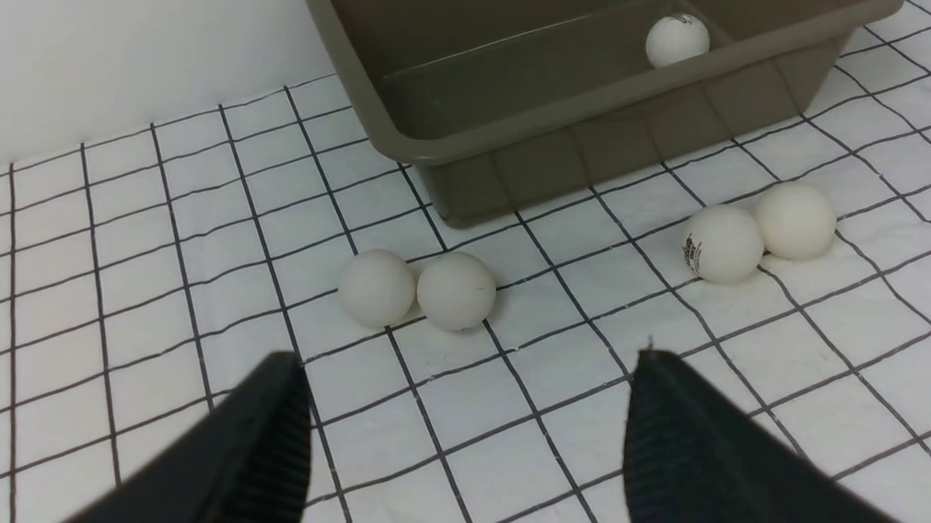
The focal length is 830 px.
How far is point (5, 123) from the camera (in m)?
0.56
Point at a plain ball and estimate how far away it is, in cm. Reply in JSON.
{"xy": [456, 284], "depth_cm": 41.6}
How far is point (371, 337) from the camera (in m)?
0.44
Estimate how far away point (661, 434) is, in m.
0.10
